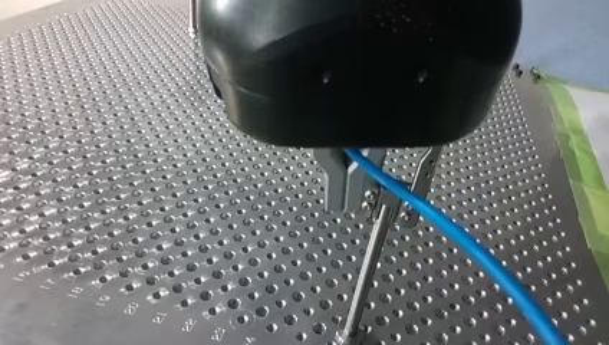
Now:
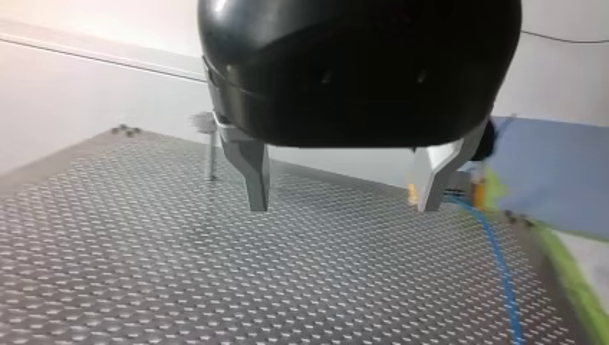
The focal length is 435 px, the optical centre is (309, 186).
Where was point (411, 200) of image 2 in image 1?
hidden
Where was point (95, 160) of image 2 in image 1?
[78, 15]
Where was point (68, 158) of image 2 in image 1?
[50, 14]
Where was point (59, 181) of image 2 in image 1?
[39, 33]
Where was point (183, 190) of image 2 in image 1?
[164, 42]
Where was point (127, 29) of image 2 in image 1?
out of view
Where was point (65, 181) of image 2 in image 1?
[45, 33]
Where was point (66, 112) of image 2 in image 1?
out of view
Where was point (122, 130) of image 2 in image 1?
out of view
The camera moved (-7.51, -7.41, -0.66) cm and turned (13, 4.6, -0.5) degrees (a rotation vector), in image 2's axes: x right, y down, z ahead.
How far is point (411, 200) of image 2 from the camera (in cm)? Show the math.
Match in image 1: hidden, so can't triangulate
Depth by eye ≈ 79.6 cm
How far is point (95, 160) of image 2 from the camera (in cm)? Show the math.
Match in image 1: (78, 15)
Lens distortion: small
Corrected for the turn = (78, 15) rotated by (-13, -4.6, 0.5) degrees = (48, 114)
Parallax in x = 48 - 95 = -47 px
Pixels from centre = 48 - 309 = -261 px
Depth = (focal length · move right - pixels from centre · move ahead) / parallax = (435 · (-7.51) - (-261) · (-0.66)) / (-47) = (-3266.85 - 172.26) / (-47) = -3439.11 / (-47) = 73.2 cm
